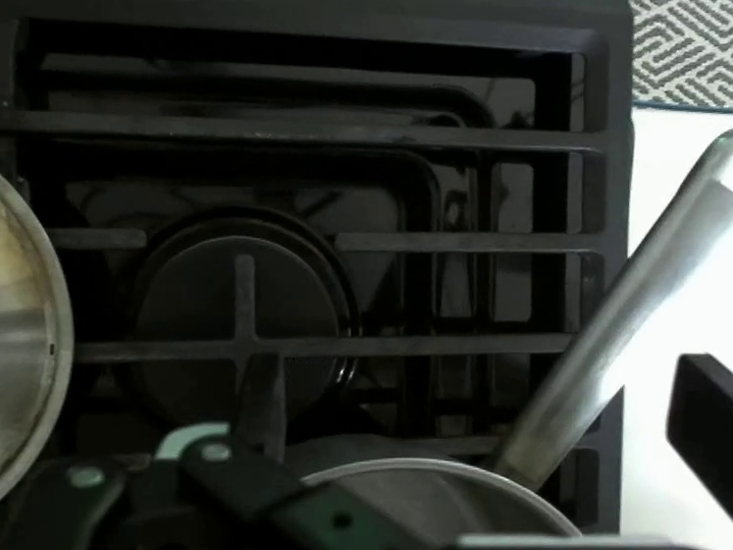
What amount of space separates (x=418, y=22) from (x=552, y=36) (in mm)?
70

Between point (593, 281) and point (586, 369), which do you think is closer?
point (586, 369)

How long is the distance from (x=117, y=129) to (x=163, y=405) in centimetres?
13.8

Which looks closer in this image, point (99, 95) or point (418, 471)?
point (418, 471)

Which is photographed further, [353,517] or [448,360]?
[448,360]

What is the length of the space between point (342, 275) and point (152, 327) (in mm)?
107

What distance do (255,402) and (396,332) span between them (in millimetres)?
285

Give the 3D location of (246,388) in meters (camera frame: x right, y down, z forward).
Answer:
(-0.023, 0.022, 0.138)

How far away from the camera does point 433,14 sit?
0.352 metres

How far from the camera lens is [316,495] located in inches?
3.77

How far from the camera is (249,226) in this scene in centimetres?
38.2

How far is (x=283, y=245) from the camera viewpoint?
0.382 metres

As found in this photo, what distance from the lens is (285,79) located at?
0.371 metres

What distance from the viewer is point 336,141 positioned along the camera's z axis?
339 mm

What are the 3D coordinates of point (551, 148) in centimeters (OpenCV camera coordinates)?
(9.4, -6.4, 37.1)

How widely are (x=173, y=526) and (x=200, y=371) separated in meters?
0.251

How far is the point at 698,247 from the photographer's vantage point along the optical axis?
26.3 cm

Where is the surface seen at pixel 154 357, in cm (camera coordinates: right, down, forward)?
(-9.7, 3.8, 32.6)

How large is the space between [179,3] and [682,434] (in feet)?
0.903

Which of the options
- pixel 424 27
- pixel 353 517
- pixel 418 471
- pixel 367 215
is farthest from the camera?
pixel 367 215

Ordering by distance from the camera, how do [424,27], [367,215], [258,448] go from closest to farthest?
[258,448] < [424,27] < [367,215]

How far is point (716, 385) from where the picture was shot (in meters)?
0.143

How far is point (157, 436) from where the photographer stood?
371 millimetres
